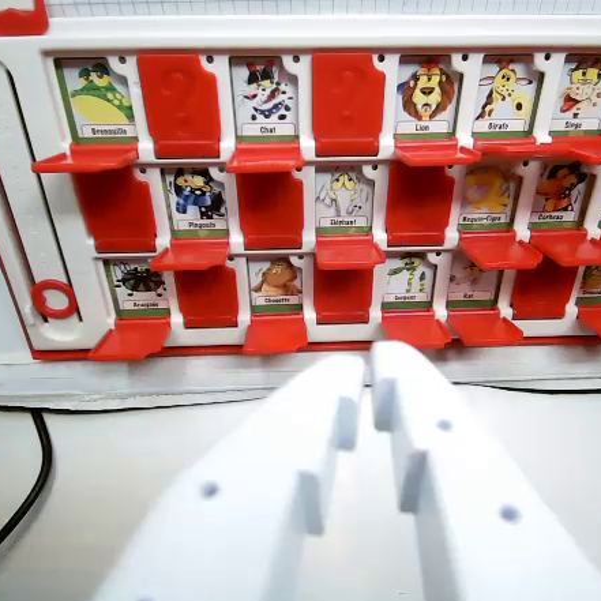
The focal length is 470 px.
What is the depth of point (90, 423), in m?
0.240
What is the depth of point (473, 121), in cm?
19.4
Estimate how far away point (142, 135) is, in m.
0.186
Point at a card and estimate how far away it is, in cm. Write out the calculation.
Location: (97, 101)
Opposite edges: (64, 106), (128, 94)
Size in the image = √((128 - 64)² + (106 - 94)²) = 65 px
True size ≈ 2.5 cm
Depth = focal length × true size / size in the image = 470 × 2.5 / 65 = 18.1 cm
